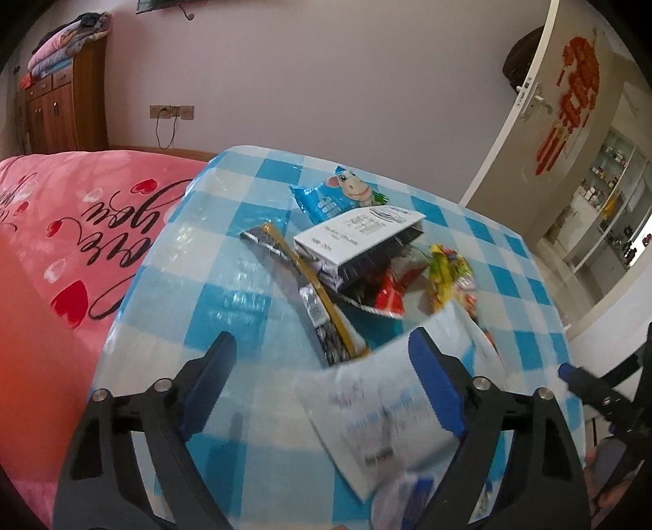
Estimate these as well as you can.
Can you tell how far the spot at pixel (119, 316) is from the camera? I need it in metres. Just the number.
0.143
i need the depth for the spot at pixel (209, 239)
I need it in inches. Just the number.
8.5
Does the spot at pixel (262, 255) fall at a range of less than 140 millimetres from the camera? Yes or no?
no
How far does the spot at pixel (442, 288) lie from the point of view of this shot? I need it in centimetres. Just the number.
21.6
